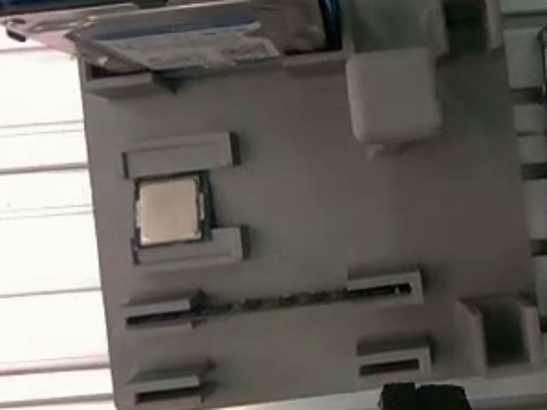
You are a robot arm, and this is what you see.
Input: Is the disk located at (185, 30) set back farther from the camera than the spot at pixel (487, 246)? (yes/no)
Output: no
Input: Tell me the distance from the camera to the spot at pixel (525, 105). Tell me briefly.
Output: Maybe 36.2 centimetres.
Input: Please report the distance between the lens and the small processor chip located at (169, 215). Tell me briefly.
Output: Around 36.8 centimetres.
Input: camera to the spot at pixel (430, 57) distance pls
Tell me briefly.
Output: Approximately 22.6 centimetres.
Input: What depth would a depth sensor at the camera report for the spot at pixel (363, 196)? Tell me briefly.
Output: Looks like 36.7 centimetres.
